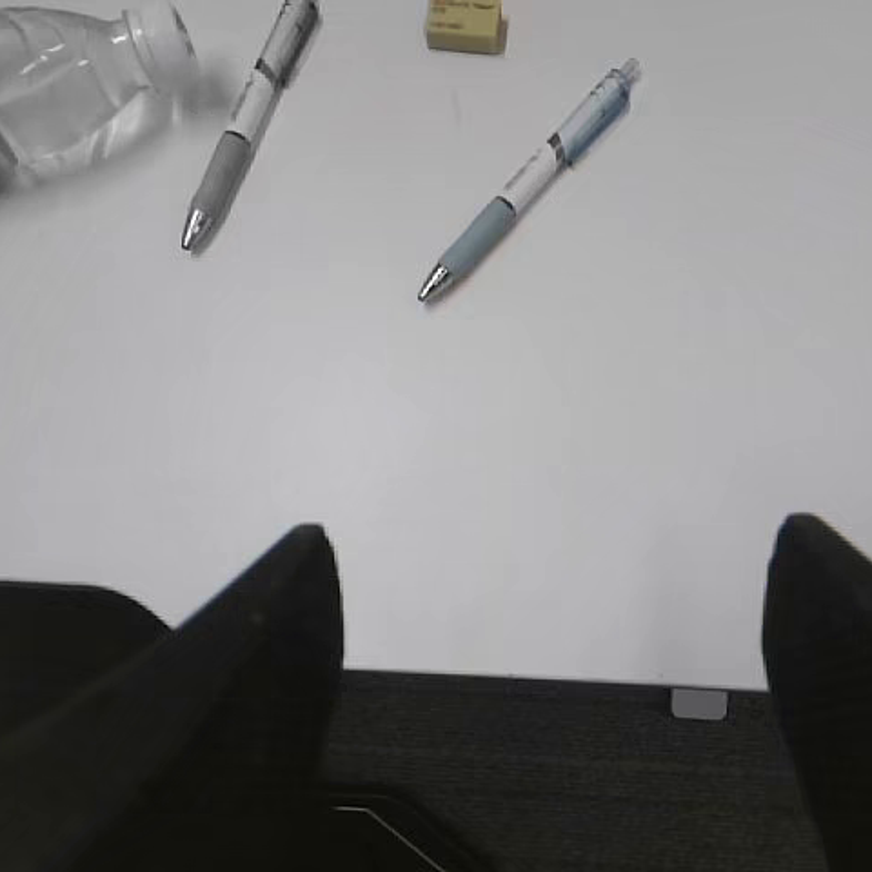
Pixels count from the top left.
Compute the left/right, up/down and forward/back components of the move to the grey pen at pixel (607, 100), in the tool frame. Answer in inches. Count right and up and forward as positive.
[1.1, 1.3, 11.9]
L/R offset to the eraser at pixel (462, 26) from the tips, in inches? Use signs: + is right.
-1.4
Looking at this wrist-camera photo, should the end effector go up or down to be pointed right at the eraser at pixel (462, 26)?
up
